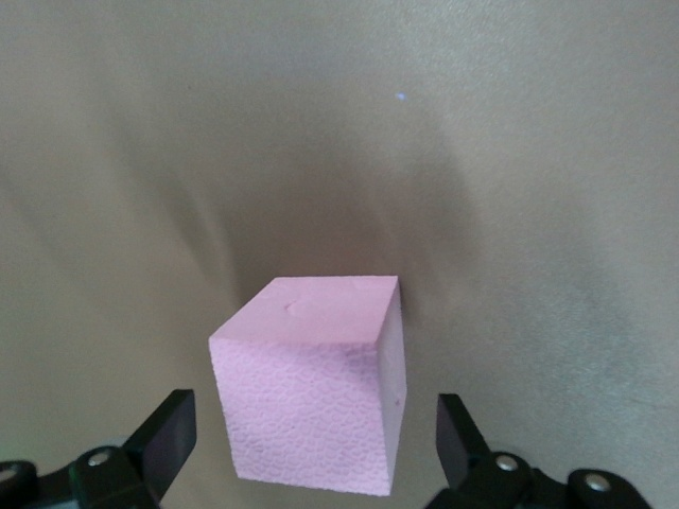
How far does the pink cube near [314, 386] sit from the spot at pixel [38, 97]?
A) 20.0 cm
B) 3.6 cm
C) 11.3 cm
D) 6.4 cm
A

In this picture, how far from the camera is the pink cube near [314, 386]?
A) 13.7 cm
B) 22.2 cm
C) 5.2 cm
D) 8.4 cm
A

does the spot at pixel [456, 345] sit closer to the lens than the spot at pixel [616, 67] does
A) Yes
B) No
B

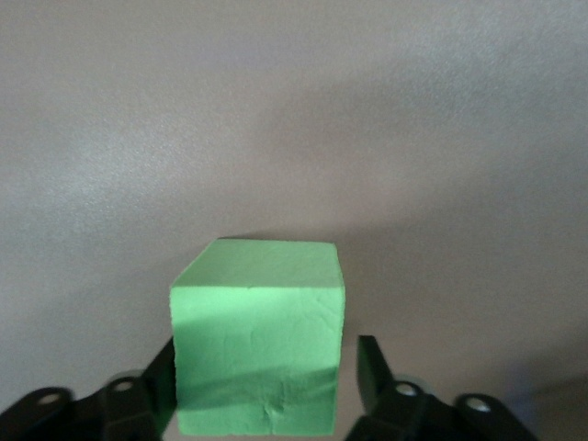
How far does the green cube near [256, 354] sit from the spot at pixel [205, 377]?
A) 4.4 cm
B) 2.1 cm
B

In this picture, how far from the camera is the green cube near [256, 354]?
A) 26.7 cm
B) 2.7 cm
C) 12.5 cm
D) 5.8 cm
C

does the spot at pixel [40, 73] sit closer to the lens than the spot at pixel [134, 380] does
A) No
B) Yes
A

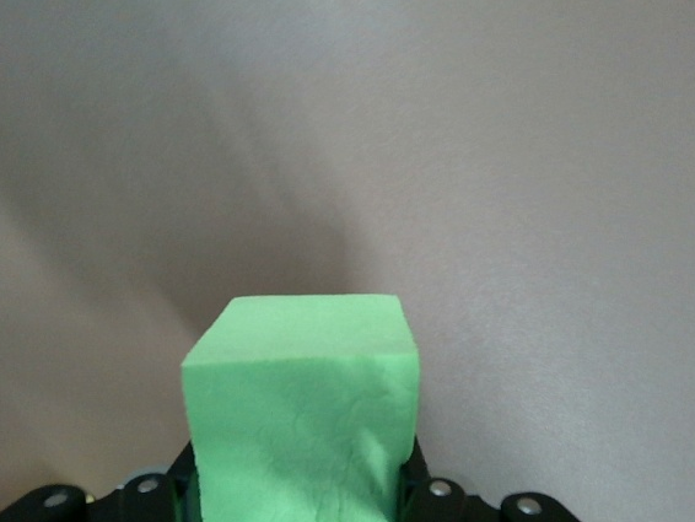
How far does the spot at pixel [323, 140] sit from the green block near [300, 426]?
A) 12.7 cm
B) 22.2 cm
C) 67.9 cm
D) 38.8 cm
A

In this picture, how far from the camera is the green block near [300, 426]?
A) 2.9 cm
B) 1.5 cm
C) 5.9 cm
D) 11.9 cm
D

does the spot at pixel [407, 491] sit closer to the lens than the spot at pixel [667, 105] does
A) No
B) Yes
B

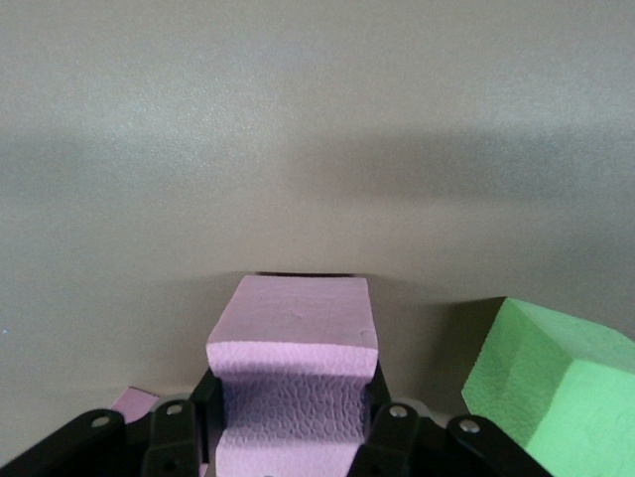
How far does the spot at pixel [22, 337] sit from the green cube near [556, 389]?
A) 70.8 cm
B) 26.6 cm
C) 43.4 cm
B

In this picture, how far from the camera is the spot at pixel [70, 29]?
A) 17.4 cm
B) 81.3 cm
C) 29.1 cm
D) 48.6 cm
A

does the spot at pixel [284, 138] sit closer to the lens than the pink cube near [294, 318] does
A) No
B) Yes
A

